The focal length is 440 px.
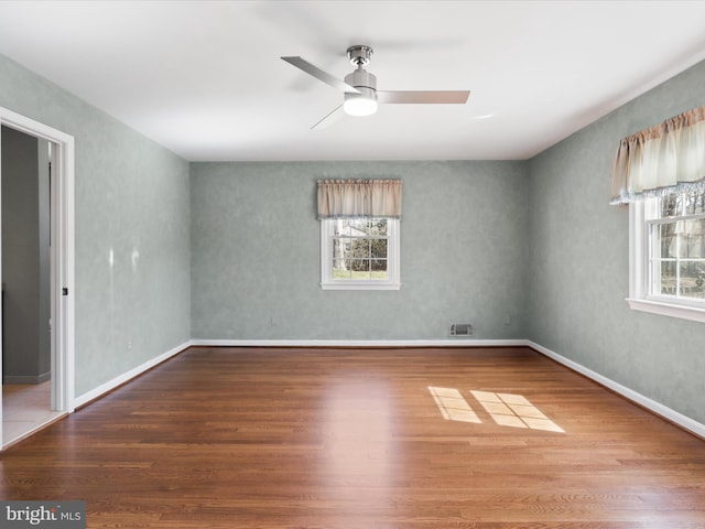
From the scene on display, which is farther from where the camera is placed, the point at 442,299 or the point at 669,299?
the point at 442,299

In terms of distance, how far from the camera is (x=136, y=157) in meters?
4.54

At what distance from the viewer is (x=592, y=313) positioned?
4387 millimetres

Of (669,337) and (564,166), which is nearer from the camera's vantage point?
(669,337)

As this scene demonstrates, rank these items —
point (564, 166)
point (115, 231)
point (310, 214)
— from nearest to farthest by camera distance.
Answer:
1. point (115, 231)
2. point (564, 166)
3. point (310, 214)

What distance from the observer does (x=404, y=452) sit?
2725 millimetres

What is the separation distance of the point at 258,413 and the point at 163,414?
731 mm

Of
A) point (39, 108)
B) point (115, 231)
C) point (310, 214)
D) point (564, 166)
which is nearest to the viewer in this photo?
point (39, 108)

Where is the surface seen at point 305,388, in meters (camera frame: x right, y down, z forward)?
(-0.43, 1.15, 4.08)

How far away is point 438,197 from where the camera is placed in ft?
19.5

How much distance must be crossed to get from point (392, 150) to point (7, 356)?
4600 mm

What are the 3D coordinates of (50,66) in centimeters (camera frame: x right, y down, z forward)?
(-206, -135, 299)

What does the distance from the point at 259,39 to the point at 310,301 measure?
3.83 metres

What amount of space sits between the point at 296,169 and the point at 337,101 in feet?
7.71

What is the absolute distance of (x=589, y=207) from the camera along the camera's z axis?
438 cm

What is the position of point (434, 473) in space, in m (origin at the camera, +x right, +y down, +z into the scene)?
(0.46, 1.17, 2.46)

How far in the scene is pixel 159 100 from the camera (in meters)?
3.68

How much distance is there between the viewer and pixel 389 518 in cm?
205

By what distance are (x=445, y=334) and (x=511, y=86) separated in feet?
11.4

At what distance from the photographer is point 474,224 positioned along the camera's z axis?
596cm

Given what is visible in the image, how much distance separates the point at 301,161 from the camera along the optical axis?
595 cm

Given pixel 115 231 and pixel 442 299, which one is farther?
pixel 442 299

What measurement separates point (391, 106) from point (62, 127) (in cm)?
262
